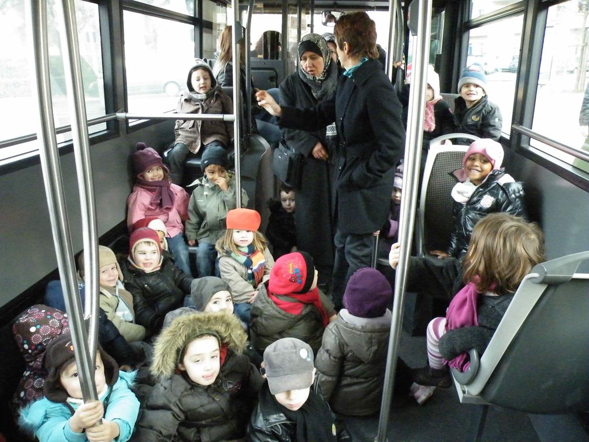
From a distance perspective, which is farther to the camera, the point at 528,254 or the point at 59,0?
the point at 528,254

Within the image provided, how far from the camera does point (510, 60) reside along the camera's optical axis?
150 inches

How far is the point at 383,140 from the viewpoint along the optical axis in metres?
2.36

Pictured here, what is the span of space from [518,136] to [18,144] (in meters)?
2.87

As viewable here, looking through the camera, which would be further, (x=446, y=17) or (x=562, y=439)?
(x=446, y=17)

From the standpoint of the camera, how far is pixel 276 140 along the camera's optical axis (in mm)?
4449

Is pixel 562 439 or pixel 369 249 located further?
pixel 369 249

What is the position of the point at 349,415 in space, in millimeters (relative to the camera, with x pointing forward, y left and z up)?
(2162, -227, -802)

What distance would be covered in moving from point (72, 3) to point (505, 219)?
4.46ft

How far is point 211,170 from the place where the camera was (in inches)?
130

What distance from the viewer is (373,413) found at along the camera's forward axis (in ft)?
7.10

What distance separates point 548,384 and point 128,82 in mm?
3423

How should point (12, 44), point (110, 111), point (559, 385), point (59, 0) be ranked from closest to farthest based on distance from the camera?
1. point (59, 0)
2. point (559, 385)
3. point (12, 44)
4. point (110, 111)

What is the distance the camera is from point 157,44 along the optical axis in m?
4.39

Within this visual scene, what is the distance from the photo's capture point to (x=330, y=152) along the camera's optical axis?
10.3 ft

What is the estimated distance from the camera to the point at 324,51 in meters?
2.94

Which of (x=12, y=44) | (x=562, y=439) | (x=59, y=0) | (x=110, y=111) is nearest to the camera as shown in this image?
(x=59, y=0)

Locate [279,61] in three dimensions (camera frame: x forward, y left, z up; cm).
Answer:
(546, 15, 166)

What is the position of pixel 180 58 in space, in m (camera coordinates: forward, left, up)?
(5.03, 1.09, 1.56)

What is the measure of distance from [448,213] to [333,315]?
93 centimetres

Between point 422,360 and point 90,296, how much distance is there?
5.95 ft

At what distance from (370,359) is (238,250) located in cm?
107

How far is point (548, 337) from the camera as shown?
4.49 feet
